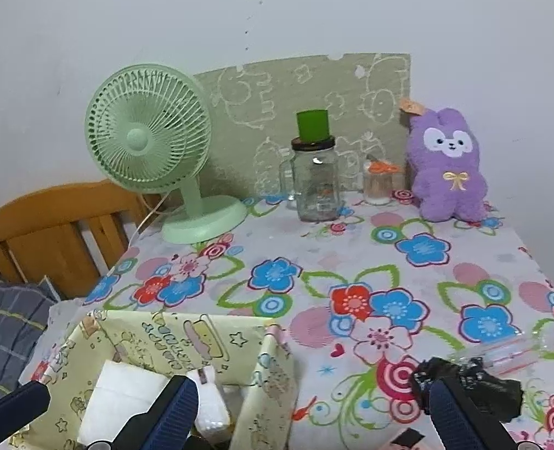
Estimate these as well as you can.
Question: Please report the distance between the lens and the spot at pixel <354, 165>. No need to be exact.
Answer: 68 centimeters

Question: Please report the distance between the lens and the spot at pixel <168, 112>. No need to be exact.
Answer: 46 centimeters

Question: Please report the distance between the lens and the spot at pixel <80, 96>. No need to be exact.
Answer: 68 centimeters

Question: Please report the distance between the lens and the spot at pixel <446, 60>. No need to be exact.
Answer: 54 centimeters

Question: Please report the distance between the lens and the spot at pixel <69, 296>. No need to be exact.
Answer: 95 centimeters

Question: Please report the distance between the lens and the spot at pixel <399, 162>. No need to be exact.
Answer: 65 centimeters

